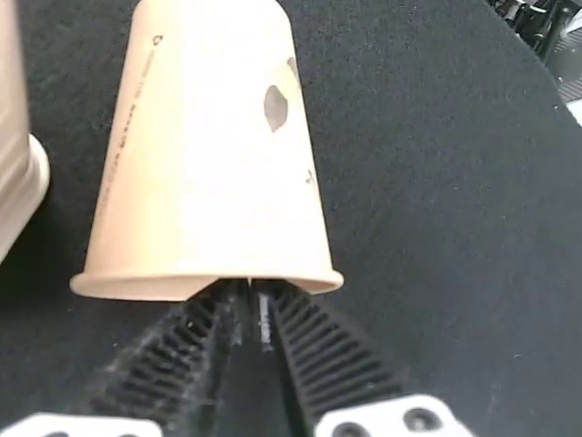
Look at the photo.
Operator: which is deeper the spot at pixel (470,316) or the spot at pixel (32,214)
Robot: spot at pixel (470,316)
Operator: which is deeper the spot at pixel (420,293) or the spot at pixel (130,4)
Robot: spot at pixel (420,293)
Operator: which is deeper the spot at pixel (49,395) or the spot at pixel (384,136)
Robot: spot at pixel (384,136)
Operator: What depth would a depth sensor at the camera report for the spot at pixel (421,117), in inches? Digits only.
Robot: 8.2
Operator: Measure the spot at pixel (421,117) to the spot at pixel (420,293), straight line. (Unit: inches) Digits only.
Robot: 3.2
